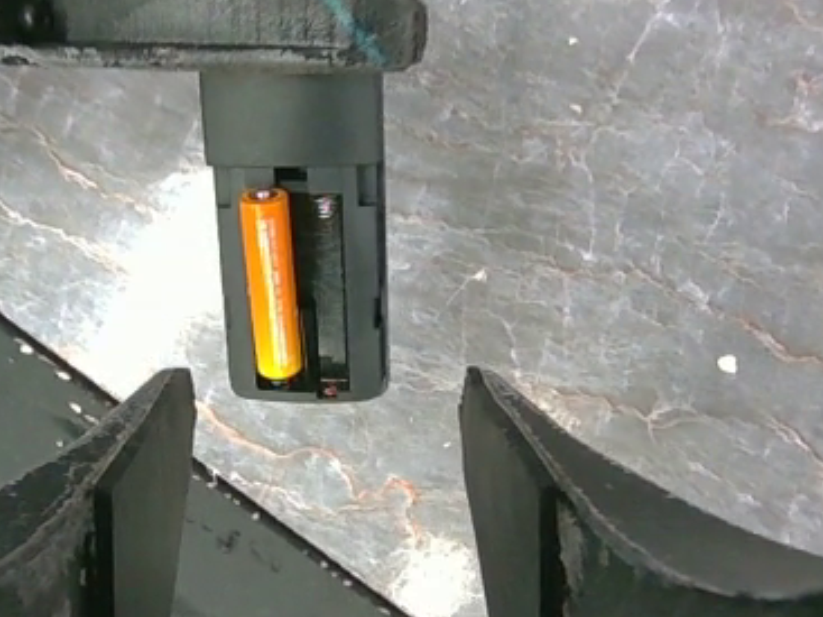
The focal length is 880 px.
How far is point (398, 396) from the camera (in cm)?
34.2
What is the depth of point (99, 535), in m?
0.090
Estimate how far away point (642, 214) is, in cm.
33.3
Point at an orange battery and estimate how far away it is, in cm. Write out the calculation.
Location: (267, 247)
Edges: (261, 188), (282, 380)
Size in pixels = √((282 - 261)² + (380 - 188)²) = 193 px
Actual size ≈ 4.3 cm
Distance = focal length · actual size / size in pixels = 880 · 4.3 / 193 = 19.6 cm
